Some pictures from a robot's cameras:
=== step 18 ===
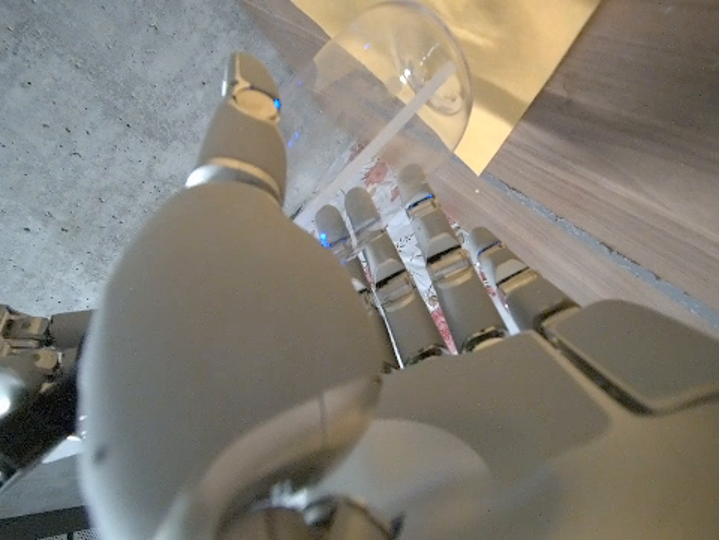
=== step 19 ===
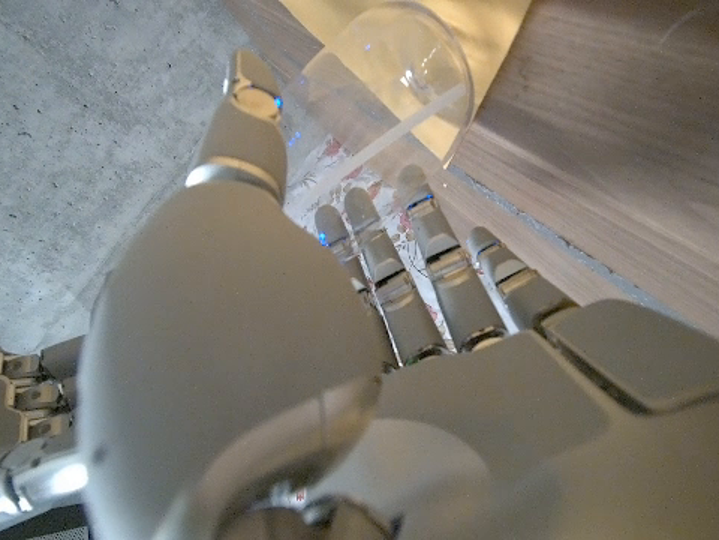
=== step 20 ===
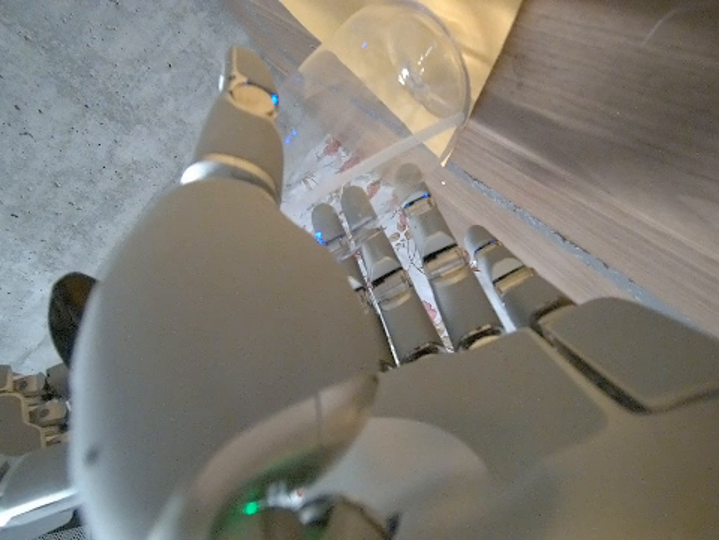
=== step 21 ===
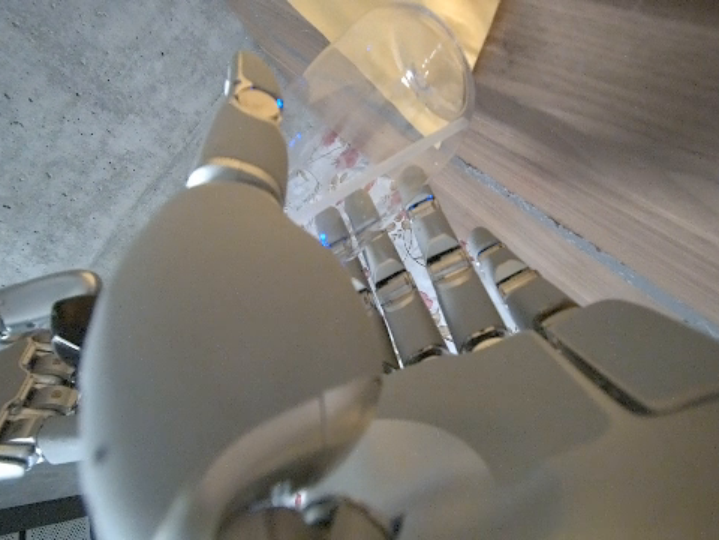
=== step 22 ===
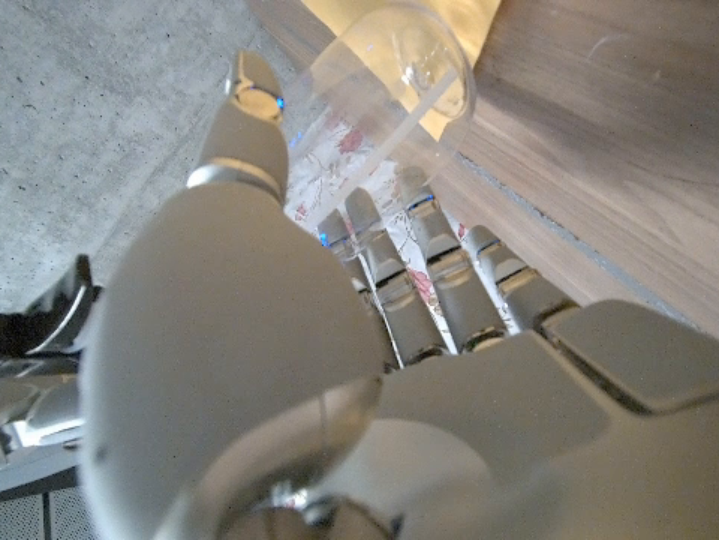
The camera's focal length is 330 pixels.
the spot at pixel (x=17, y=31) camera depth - 55.7 centimetres
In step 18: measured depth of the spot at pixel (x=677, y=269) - 18.0 centimetres
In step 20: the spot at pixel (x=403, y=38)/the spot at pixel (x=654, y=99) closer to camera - the spot at pixel (x=654, y=99)
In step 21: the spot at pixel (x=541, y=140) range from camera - 17.4 centimetres
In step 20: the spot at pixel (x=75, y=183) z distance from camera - 69.4 centimetres
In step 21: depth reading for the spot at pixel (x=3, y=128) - 59.8 centimetres
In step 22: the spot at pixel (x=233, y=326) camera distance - 5.0 centimetres
